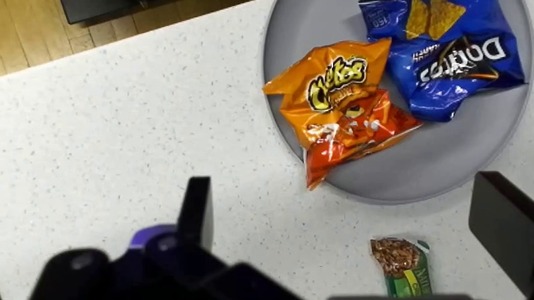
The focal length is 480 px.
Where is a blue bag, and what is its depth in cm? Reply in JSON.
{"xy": [454, 59], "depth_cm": 43.1}
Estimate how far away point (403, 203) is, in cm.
46.7
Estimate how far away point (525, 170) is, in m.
0.49
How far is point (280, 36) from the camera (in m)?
0.44
